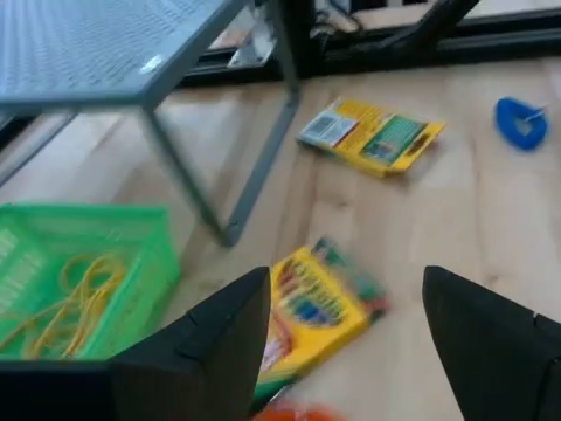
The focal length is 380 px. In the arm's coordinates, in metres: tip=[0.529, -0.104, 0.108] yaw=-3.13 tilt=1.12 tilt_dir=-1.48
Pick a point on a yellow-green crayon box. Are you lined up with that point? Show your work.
Yellow-green crayon box: pixel (379, 139)
Where the gripper would land if lowered vertically: (372, 410)
Offset right in the picture ≈ 0.028 m
Offset up in the picture ≈ 0.213 m
Picture right, in the arm's axes = (cos(yaw), sin(yaw)) = (cos(-3.13), sin(-3.13)) = (-1.000, -0.012)
Picture up, in the arm's axes = (-sin(yaw), cos(yaw)) = (0.012, -1.000)
Move = offset right × picture right + offset up × picture up = 0.028 × (-1.000, -0.012) + 0.213 × (0.012, -1.000) = (-0.025, -0.213) m
Goal = tip + move = (0.529, -0.104) + (-0.025, -0.213) = (0.504, -0.317) m
Distance to move = √((-0.025)² + (-0.213)²) = 0.214 m
Lined up (within 0.02 m)? 0.214 ≥ 0.02, so no
